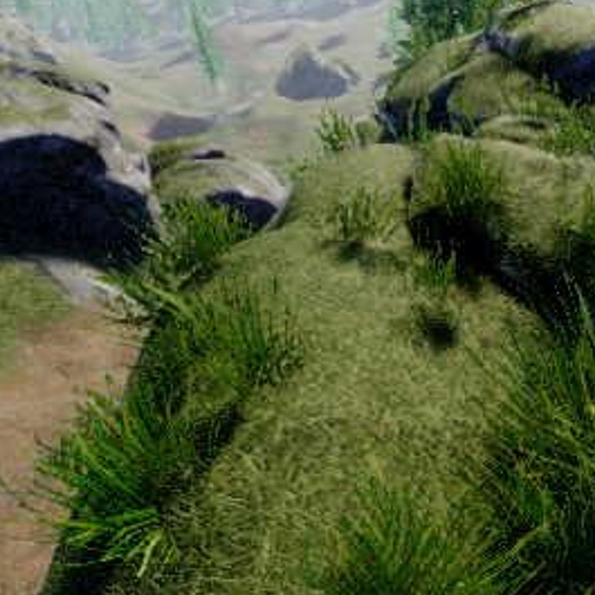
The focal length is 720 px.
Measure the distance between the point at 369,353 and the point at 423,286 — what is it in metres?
1.05

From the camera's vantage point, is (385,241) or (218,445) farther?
(385,241)

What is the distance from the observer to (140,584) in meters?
3.62

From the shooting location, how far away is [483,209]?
21.1 feet

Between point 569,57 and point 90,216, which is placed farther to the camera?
point 90,216

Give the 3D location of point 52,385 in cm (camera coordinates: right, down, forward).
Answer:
(-470, 173, 1590)

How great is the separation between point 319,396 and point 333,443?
463mm

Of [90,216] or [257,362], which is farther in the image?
[90,216]

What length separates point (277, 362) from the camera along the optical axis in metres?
4.73

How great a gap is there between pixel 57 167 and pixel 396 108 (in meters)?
9.45

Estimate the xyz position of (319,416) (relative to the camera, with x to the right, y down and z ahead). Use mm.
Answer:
(169, 704, 4364)

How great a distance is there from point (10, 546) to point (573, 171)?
8.46 metres

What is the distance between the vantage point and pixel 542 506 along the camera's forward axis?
11.5 feet

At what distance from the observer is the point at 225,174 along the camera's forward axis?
24.3 metres

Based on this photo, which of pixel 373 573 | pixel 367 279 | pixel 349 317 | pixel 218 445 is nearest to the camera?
pixel 373 573

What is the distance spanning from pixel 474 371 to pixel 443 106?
8.26 m

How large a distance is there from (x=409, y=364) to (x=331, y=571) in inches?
72.1

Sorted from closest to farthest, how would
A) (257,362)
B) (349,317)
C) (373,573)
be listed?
(373,573) → (257,362) → (349,317)

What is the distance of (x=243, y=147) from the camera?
80.2 m

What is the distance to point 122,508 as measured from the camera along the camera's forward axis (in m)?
3.95

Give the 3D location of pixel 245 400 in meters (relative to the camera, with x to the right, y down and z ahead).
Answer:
(-0.28, 0.64, 4.67)

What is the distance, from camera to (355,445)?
4.16 m

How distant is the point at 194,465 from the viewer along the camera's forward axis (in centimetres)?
420
